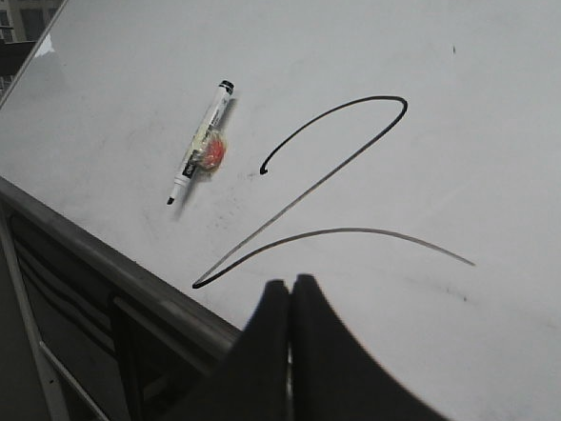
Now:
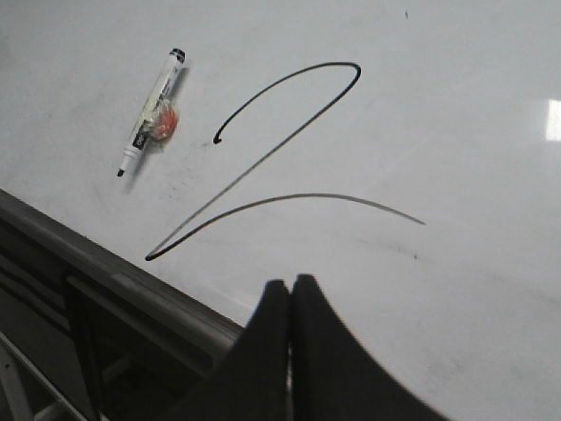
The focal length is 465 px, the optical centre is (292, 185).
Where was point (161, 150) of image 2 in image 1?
[209, 179]
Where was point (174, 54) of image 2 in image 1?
[223, 86]
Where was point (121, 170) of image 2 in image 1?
[171, 199]
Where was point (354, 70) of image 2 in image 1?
[401, 104]
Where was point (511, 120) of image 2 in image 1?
out of view
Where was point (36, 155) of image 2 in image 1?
[90, 181]
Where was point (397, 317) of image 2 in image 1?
[447, 360]
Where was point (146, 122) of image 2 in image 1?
[195, 152]
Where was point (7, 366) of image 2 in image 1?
[51, 381]
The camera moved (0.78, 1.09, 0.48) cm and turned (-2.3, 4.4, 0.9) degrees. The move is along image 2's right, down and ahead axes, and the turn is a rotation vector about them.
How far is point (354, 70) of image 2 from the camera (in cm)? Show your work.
In image 1: (401, 104)
Lens distortion: small
With the camera's turn undone = (401, 104) rotated by (2.3, -4.4, -0.9) degrees = (363, 85)
Shift in y = 85 − 70 = 15 px
Pixels from centre = 85 − 185 = -100 px
Depth = (focal length × move down − pixels from centre × move ahead) ÷ shift = (465 × 1.09 − (-100) × 0.48) ÷ 15 = (506.85 − (-48)) ÷ 15 = 554.85 ÷ 15 = 37.0 cm
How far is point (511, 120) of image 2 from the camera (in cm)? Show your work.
In image 1: out of view, so can't triangulate
Depth by eye ≈ 29.2 cm
